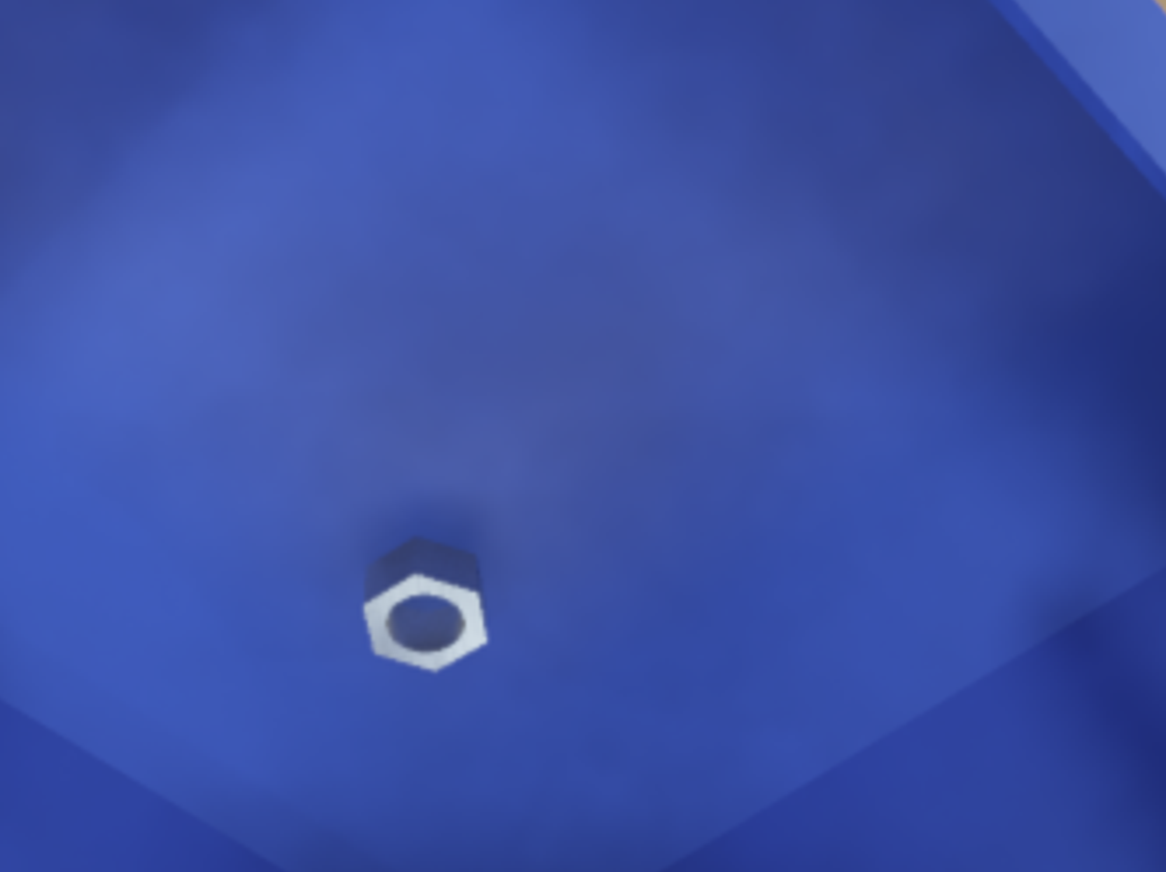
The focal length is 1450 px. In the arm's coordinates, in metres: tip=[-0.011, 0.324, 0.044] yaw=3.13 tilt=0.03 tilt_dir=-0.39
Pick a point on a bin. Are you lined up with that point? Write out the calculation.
Bin: pixel (376, 288)
Spot straight below the gripper: (470, 395)
Gap right in the picture: about -0.007 m
Gap up in the picture: about 0.010 m
Picture right, in the arm's axes = (cos(yaw), sin(yaw)) = (cos(3.13), sin(3.13)) = (-1.000, 0.012)
Picture up, in the arm's axes = (-sin(yaw), cos(yaw)) = (-0.012, -1.000)
Move = gap right * picture right + gap up * picture up = -0.007 * (-1.000, 0.012) + 0.010 * (-0.012, -1.000) = (0.007, -0.010) m
Goal = tip + move = (-0.011, 0.324) + (0.007, -0.010) = (-0.004, 0.314) m
Distance to move = sqrt(0.007^2 + (-0.010)^2) = 0.012 m
Lined up (within 0.02 m)? 0.012 < 0.02, so yes
